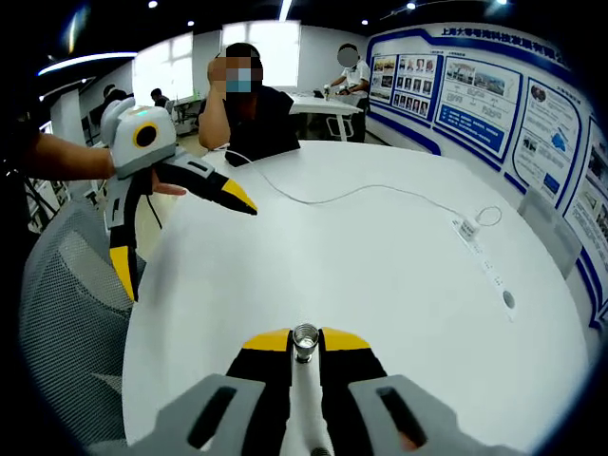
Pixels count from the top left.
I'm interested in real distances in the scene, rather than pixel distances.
Q: What's the straight distance from pixel x=182, y=139 over to pixel x=328, y=200? Tell me briefly.
A: Approximately 451.4 cm.
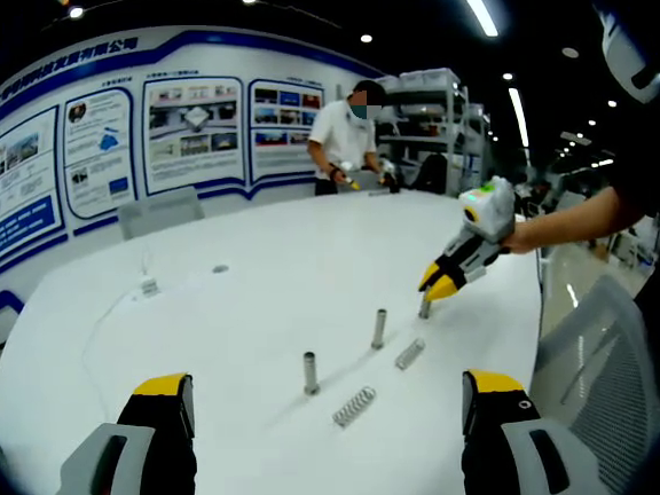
Q: What's the straight distance from pixel x=337, y=188 over to pixel x=477, y=308? Tell me briefly.
A: Approximately 136.9 cm.
